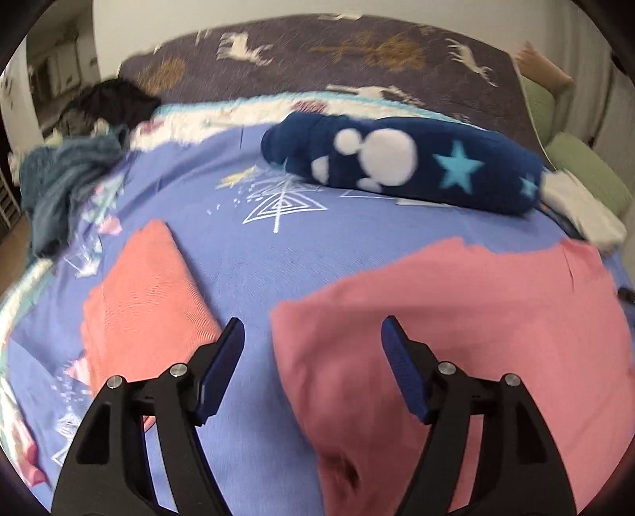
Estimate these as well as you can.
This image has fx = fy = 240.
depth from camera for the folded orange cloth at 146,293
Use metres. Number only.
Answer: 0.198
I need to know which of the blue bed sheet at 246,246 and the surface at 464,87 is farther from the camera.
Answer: surface at 464,87
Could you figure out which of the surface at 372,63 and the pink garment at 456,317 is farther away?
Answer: surface at 372,63
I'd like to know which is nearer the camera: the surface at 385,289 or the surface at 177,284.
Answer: surface at 385,289
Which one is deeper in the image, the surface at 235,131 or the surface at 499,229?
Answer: surface at 235,131
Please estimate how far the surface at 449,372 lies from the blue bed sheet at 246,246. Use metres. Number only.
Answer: 0.188
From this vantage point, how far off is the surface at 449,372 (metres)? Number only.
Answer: 0.068
